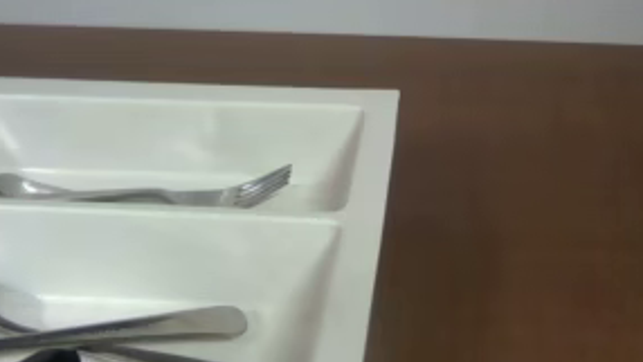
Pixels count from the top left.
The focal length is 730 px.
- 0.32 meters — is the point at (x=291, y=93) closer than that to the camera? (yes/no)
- no
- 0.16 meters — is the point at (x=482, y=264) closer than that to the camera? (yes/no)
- no
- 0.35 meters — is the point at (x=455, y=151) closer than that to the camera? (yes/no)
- no
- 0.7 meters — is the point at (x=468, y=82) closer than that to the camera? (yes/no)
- yes
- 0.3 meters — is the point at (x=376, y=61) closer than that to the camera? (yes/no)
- no
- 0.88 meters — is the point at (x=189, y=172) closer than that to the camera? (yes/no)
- yes
